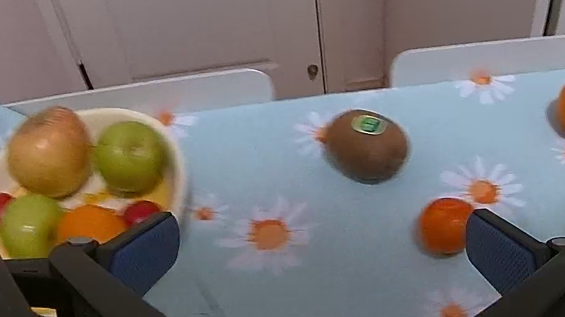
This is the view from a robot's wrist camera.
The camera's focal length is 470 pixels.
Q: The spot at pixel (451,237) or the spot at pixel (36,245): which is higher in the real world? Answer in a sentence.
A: It's the spot at pixel (36,245).
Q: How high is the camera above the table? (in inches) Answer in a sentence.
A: It's 10.4 in up.
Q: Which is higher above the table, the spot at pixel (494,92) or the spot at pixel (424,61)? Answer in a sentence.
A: The spot at pixel (424,61) is higher.
